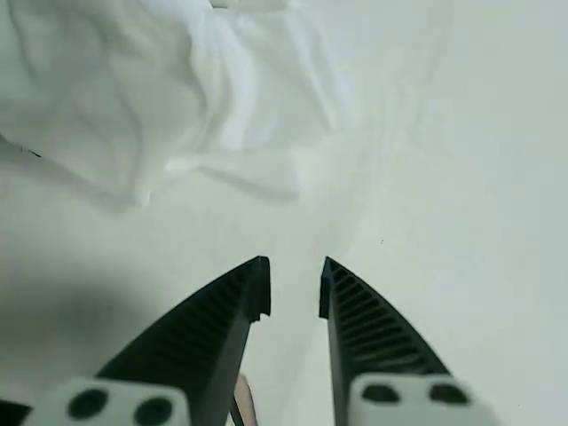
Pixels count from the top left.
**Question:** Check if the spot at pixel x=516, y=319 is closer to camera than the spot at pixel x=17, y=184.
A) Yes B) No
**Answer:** B) No

